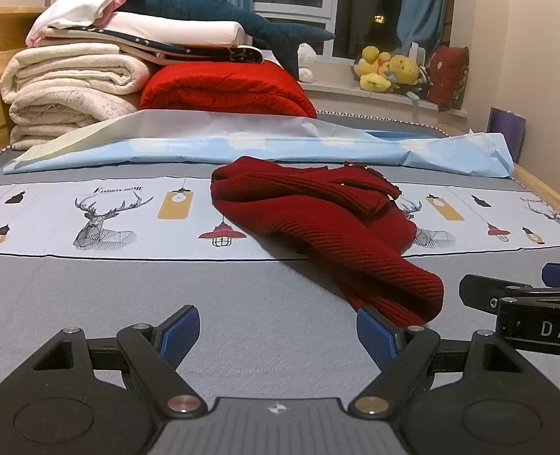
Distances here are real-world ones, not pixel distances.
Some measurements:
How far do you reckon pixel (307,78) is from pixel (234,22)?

Approximately 0.605 meters.

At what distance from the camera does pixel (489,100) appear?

Approximately 1.432 meters.

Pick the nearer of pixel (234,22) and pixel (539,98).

Pixel (234,22).

